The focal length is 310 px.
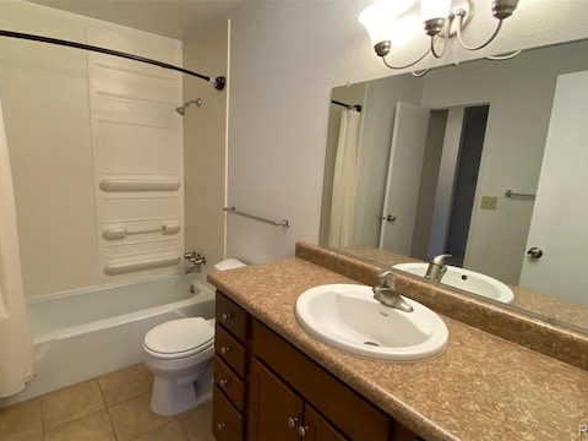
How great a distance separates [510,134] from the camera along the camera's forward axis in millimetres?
1001

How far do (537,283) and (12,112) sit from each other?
281cm

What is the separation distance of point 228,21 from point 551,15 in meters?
1.68

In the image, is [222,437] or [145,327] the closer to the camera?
[222,437]

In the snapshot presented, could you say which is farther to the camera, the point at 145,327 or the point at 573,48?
the point at 145,327

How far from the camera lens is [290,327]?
89 cm

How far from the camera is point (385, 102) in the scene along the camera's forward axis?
128 centimetres

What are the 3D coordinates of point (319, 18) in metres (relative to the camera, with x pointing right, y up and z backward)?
(0.10, 0.91, -1.39)

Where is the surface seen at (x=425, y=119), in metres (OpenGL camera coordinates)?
(0.49, 0.38, -1.20)

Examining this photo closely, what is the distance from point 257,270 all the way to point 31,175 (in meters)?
1.80

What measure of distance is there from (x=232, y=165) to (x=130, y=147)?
3.06 feet

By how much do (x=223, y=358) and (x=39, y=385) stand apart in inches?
50.2

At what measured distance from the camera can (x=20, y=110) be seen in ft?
6.00

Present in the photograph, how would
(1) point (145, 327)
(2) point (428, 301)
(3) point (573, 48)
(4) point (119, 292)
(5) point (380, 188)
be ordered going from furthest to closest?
(4) point (119, 292) > (1) point (145, 327) > (5) point (380, 188) > (2) point (428, 301) > (3) point (573, 48)

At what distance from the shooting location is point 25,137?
1.86 m

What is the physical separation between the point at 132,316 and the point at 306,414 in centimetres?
151

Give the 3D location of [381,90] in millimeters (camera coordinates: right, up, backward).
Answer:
(343, 523, -1267)

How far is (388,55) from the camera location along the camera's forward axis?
120 centimetres

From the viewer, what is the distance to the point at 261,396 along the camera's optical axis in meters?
1.06

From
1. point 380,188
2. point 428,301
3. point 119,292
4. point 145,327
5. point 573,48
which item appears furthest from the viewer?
point 119,292

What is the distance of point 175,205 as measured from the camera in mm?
2594

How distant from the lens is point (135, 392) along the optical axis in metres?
1.73

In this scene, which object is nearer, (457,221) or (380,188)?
(457,221)
